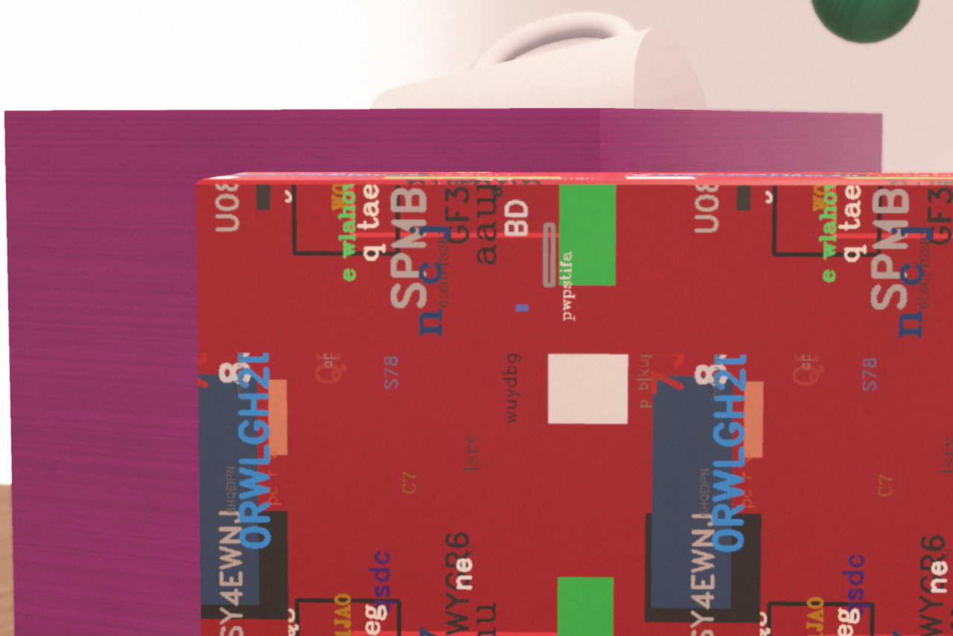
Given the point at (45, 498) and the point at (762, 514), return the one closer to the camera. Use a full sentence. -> Out of the point at (45, 498) and the point at (762, 514), closest to the camera is the point at (762, 514).
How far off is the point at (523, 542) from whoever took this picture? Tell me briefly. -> The camera is separated from the point at (523, 542) by 372mm.
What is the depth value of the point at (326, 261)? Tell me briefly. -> The point at (326, 261) appears at a camera distance of 368mm.
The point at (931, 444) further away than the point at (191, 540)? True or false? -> False
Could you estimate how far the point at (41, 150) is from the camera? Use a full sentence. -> The point at (41, 150) has a depth from the camera of 642mm.
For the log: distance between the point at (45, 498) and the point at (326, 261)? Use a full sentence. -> The straight-line distance between the point at (45, 498) and the point at (326, 261) is 312mm.
